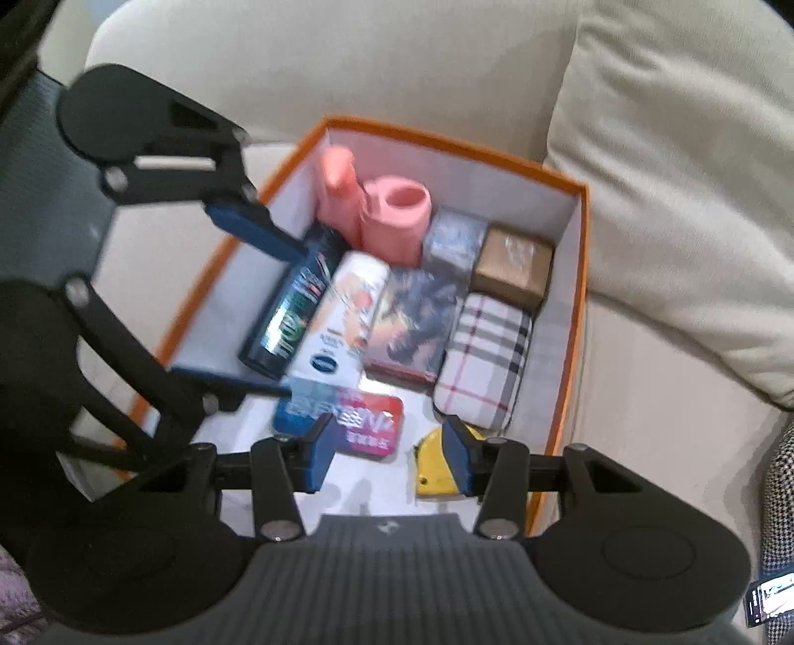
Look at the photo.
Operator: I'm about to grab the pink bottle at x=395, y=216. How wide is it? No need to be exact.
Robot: Around 5 centimetres
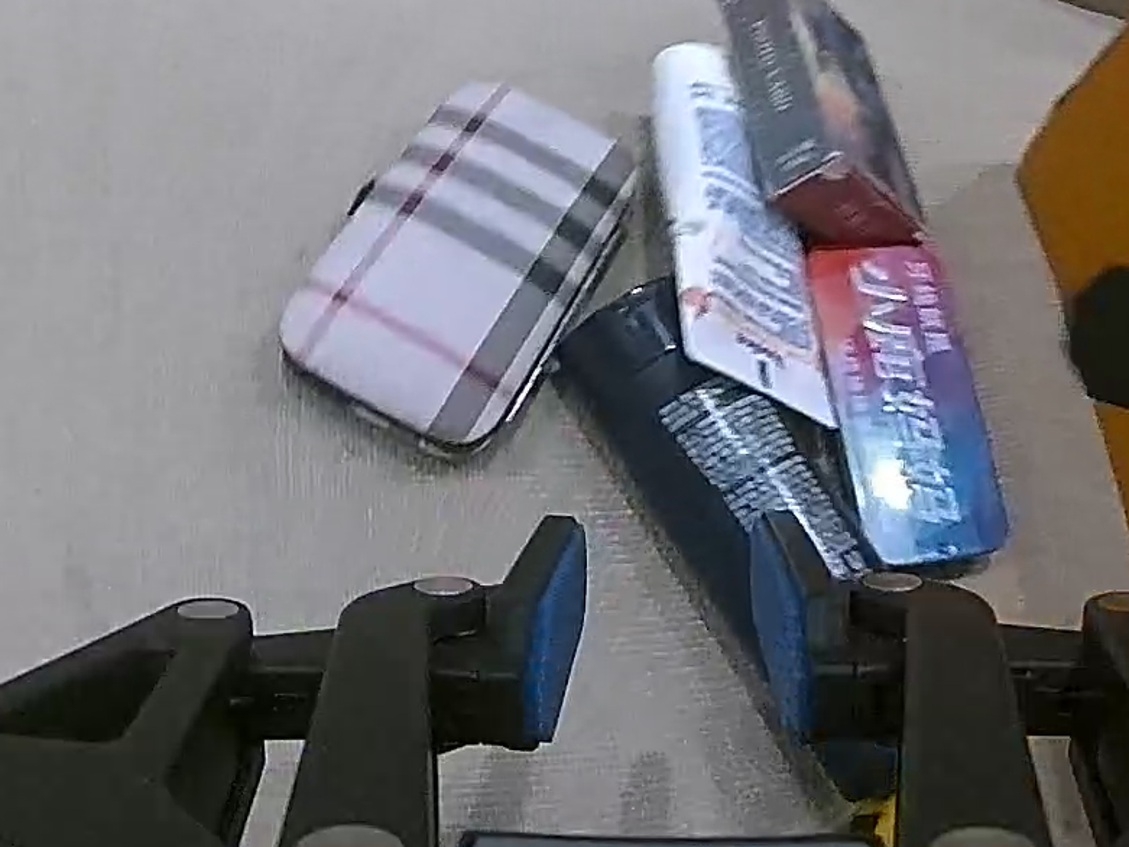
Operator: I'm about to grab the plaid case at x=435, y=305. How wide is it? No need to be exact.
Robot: Around 6 centimetres
